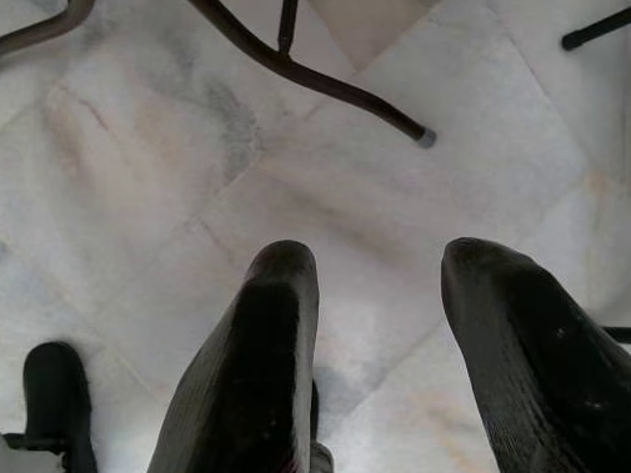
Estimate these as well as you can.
Query: Guess how far the surface at 436,453 is from the lens. Answer in centimeters.
Result: 63.3
Query: Please tell me the depth of the surface at 81,362 as seen from the camera. Answer in centimeters.
Result: 64.5
Query: Tell me how far it is between the surface at 11,413 and the surface at 430,357. Answer in centimeters.
Result: 52.7
Query: What's the distance between the surface at 436,453 and the surface at 366,270? Answer in centimeters.
Result: 24.5
Query: depth of the surface at 430,357
Answer in centimeters.
Result: 65.0
Query: Say the depth of the surface at 11,413. Answer in centimeters.
Result: 63.5
Query: How far back from the lens is the surface at 517,192? Answer in centimeters.
Result: 68.8
Query: Can you tell how far the surface at 366,270 is from the camera? Answer in centimeters.
Result: 66.7
